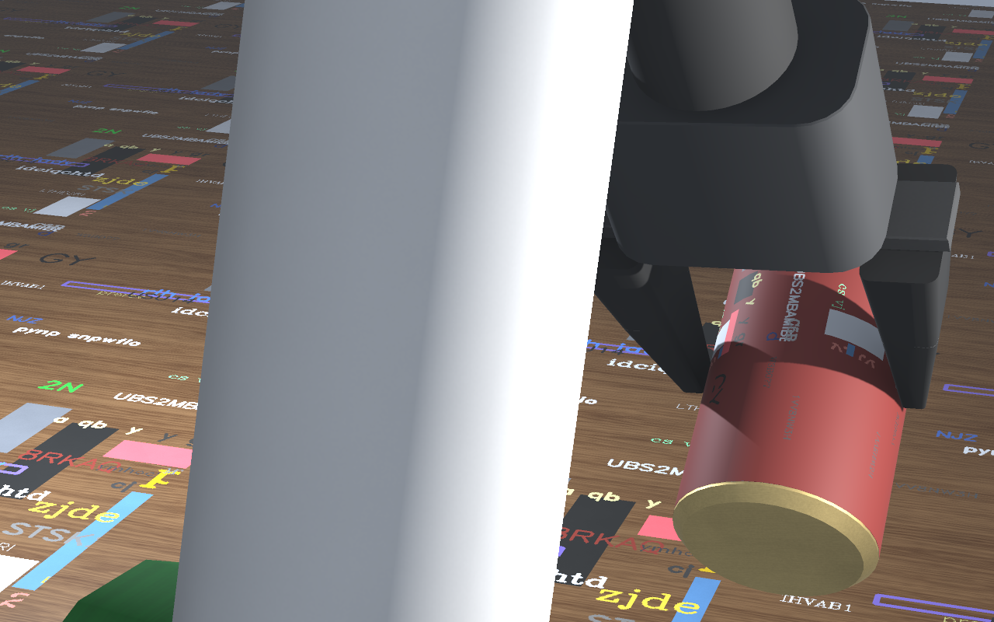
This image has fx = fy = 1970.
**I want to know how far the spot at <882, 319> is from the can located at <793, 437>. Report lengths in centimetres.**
5.0 cm

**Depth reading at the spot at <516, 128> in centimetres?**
37.2 cm

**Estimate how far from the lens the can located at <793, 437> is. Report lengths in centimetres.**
60.9 cm

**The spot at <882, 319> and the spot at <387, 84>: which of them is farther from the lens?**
the spot at <882, 319>

